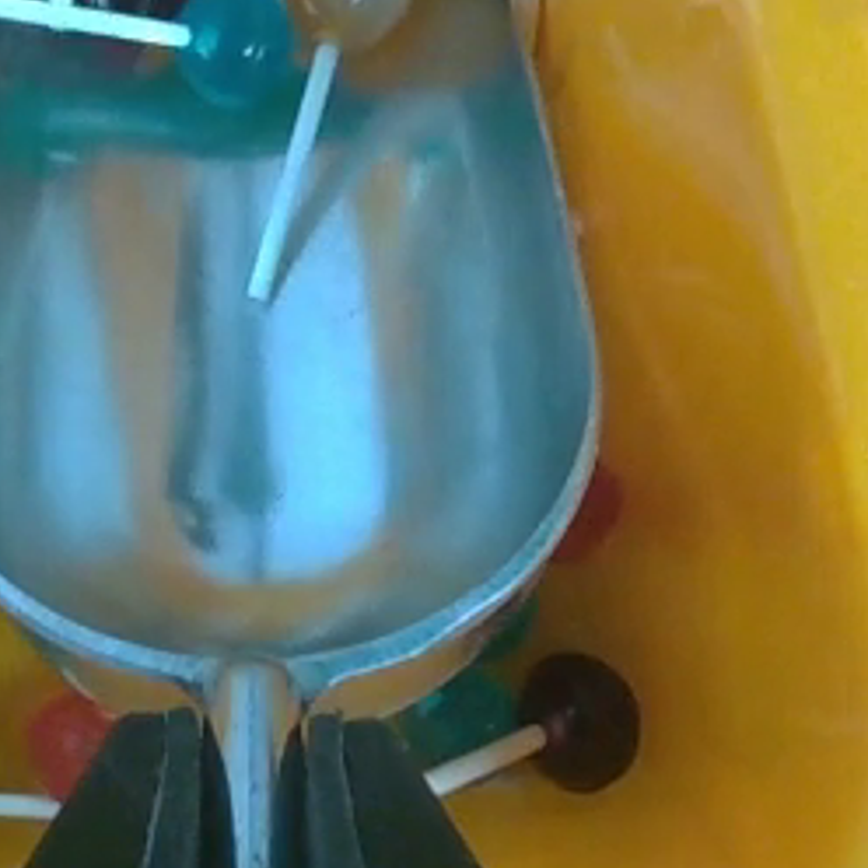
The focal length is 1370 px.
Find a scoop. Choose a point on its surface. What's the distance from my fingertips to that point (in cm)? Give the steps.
Where the fingertips would meet: at (255, 805), depth ≈ 9.5 cm
Scoop: at (264, 512), depth ≈ 11.3 cm
Forward = object depth - fingertip depth = 11.3 - 9.5 = 1.8 cm
Right of the fingertips ≈ 0.1 cm
Down from the fingertips ≈ -1.8 cm
Total distance = sqrt(forward^2 + right^2 + down^2) = sqrt(1.8^2 + 0.1^2 + (-1.8)^2) = 2.5 cm
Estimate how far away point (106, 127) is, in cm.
13.9
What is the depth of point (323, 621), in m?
0.10
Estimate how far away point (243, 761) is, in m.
0.09
